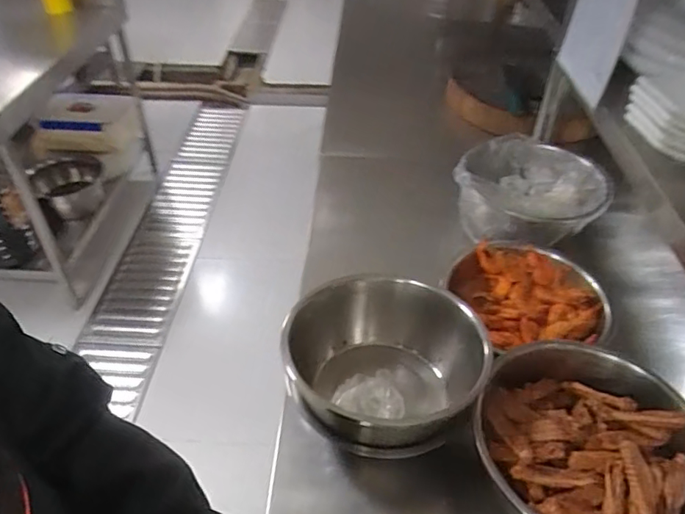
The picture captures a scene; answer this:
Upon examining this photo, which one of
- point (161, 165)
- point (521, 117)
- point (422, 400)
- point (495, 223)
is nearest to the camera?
point (422, 400)

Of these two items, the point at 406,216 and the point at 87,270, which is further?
the point at 87,270

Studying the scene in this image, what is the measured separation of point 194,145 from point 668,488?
2620 mm

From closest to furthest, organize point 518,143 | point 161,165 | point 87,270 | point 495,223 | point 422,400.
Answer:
point 422,400
point 495,223
point 518,143
point 87,270
point 161,165

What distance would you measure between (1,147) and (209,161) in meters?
1.232

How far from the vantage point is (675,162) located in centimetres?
72.6

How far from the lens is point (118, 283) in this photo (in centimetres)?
201.2

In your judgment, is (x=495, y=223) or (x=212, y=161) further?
(x=212, y=161)

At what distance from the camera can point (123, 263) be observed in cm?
209.4

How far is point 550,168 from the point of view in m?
1.048

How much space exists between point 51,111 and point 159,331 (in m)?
1.051

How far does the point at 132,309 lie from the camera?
1.951 metres

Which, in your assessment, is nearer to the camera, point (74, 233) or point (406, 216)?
point (406, 216)

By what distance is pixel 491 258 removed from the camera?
0.901 metres

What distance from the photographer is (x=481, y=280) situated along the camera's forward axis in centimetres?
90.4

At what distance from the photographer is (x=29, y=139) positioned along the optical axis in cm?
210.4

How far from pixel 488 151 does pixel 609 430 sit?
0.585 m

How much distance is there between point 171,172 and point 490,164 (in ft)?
6.053

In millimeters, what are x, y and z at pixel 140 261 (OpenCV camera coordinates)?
(-814, 16, 2120)

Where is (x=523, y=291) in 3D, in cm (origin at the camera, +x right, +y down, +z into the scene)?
(30.4, 5.7, 88.5)

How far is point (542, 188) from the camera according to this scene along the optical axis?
101.4 centimetres

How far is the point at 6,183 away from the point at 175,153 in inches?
44.23

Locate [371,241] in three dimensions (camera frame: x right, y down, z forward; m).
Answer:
(0.072, -0.037, 1.300)
